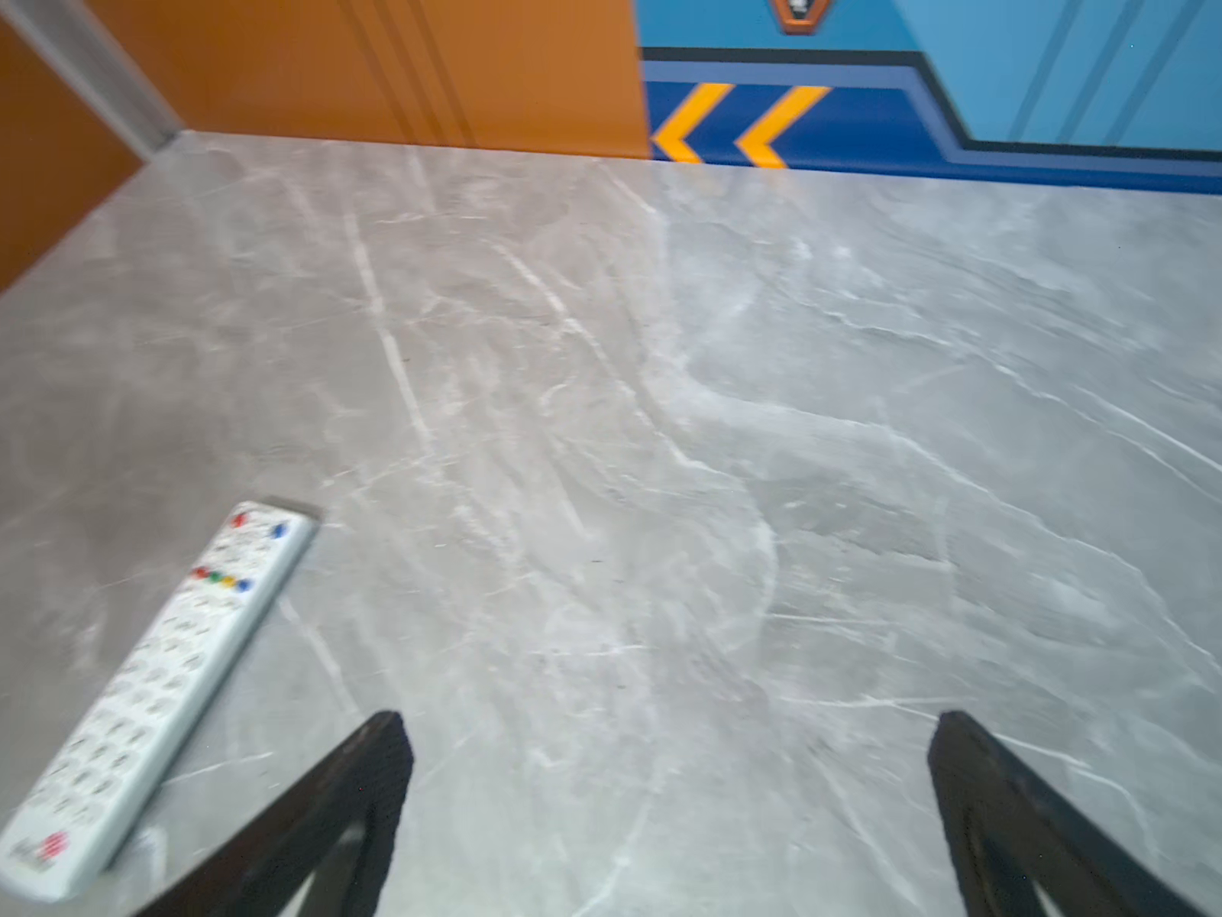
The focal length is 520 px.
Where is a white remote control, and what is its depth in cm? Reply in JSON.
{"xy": [65, 832], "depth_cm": 24.2}
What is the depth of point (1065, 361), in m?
0.344
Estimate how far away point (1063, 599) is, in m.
0.273
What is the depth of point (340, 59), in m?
0.513
